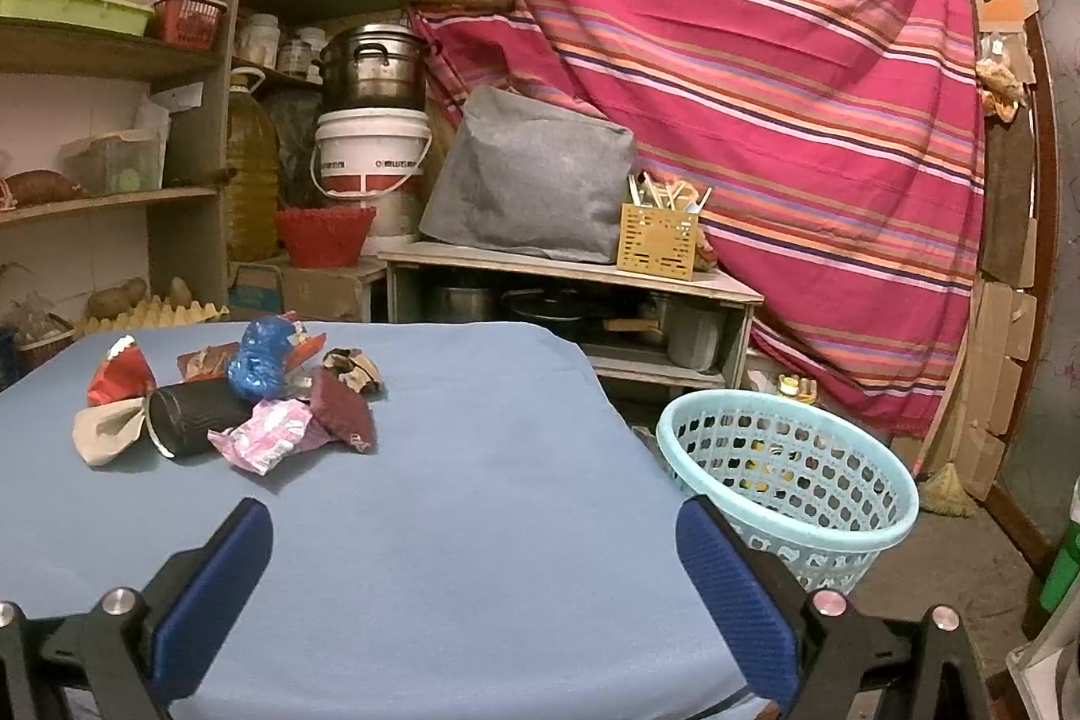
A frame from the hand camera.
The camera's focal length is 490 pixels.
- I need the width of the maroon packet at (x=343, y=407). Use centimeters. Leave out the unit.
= 6.7
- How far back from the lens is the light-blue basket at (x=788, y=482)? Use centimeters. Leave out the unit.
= 43.9
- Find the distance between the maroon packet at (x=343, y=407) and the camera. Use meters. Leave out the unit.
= 0.382
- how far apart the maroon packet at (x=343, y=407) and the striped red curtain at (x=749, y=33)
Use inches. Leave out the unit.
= 53.0
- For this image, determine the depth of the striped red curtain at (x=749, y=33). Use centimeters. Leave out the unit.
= 93.5
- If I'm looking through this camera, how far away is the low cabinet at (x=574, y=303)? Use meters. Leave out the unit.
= 1.049
